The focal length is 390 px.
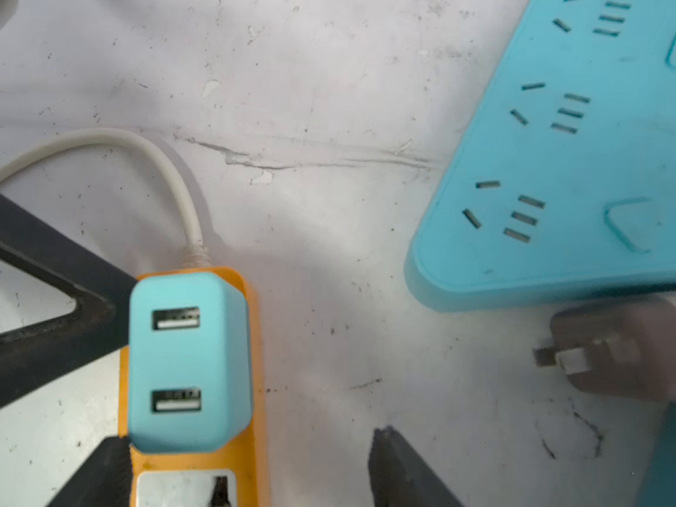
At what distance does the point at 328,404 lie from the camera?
166 mm

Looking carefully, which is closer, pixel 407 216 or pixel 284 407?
pixel 284 407

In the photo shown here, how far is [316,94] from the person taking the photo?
0.638ft

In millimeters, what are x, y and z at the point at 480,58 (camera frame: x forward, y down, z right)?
(205, -88, 65)

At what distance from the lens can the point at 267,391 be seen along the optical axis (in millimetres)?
165

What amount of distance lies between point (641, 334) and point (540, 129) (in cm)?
6.9

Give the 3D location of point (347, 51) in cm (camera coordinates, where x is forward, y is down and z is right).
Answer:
(20.0, -9.5, 0.4)

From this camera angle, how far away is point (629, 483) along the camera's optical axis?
17.2cm

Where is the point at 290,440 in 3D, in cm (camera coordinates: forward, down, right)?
(16.2, 6.9, -2.0)

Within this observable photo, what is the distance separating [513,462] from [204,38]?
225 millimetres

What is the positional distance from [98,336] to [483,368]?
0.14 metres

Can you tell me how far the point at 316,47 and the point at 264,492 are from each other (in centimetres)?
18.7

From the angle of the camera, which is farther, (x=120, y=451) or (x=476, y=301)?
(x=476, y=301)

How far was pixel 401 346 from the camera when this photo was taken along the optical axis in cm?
17.4

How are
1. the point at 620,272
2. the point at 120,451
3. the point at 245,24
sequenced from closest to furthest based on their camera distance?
the point at 120,451, the point at 620,272, the point at 245,24

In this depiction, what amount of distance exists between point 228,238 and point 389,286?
0.07m

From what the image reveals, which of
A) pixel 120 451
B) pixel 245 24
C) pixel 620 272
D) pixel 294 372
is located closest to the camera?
pixel 120 451

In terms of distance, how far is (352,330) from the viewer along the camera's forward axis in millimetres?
173

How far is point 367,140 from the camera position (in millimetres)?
191

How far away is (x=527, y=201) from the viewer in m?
0.15

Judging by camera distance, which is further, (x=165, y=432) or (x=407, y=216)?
(x=407, y=216)

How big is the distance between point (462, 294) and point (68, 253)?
0.12m

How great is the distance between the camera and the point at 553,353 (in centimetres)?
17.2
